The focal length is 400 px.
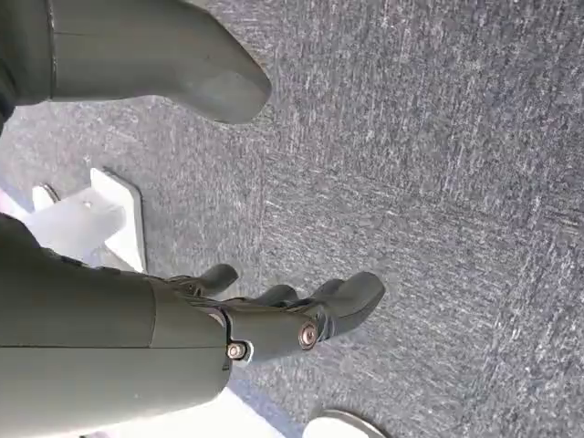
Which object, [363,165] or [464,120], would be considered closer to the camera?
[464,120]

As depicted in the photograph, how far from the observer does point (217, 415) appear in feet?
3.410

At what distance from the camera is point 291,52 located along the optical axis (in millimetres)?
598

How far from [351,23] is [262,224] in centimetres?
38.0

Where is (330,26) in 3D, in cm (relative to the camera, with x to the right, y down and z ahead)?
(5.3, -26.4, 54.5)

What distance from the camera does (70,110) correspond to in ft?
3.662

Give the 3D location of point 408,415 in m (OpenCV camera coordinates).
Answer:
(0.196, 0.333, 0.671)

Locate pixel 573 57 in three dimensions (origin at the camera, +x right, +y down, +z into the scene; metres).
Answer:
(0.273, -0.158, 0.395)

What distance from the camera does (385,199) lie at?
573 mm

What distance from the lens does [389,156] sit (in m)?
0.550

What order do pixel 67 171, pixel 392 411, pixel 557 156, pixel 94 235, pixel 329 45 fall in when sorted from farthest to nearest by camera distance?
pixel 67 171 > pixel 94 235 > pixel 392 411 > pixel 329 45 > pixel 557 156

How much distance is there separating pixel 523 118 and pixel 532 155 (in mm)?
42

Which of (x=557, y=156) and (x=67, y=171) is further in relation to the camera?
(x=67, y=171)

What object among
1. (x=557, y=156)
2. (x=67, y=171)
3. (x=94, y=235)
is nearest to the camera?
(x=557, y=156)

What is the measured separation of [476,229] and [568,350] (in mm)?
176

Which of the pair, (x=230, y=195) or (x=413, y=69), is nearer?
(x=413, y=69)

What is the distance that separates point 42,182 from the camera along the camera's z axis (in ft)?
4.711

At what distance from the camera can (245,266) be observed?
832 millimetres

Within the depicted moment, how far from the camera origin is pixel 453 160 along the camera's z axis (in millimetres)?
497

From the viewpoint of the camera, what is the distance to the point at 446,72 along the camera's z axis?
0.471m

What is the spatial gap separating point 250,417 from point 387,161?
0.768 metres

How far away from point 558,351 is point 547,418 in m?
0.105

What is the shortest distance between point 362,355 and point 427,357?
0.121 m
